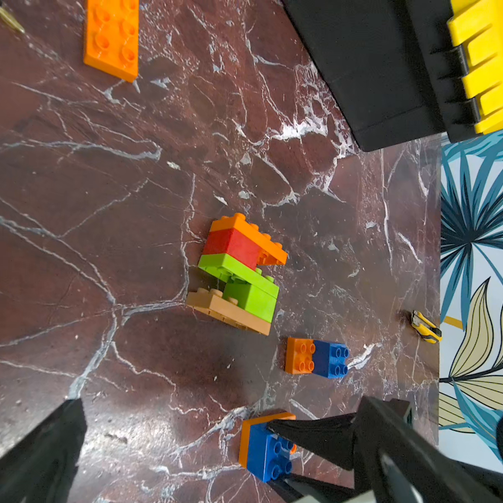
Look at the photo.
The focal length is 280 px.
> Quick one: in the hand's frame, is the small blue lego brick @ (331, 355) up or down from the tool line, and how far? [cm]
Shift 12.9cm down.
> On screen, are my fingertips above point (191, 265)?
No.
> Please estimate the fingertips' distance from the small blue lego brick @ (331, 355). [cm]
Looks like 22.6cm.
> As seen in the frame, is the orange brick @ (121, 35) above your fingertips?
Yes.
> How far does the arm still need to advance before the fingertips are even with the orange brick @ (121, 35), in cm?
That'd be 15.8cm.
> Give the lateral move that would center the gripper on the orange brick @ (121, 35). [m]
0.063m left or so.
